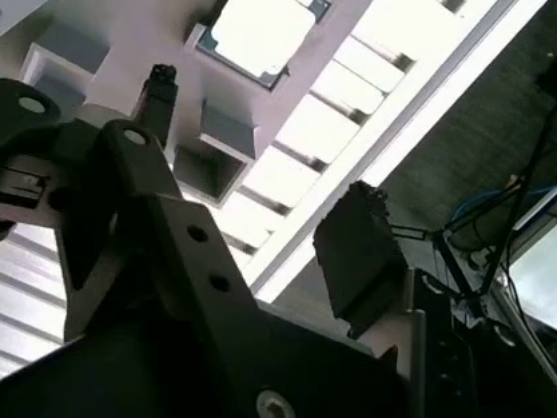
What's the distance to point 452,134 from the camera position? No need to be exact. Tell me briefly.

130 cm or so.

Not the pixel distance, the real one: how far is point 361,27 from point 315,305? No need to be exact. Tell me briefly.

Close to 137 cm.

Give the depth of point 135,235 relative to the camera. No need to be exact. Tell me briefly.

Around 9 cm.

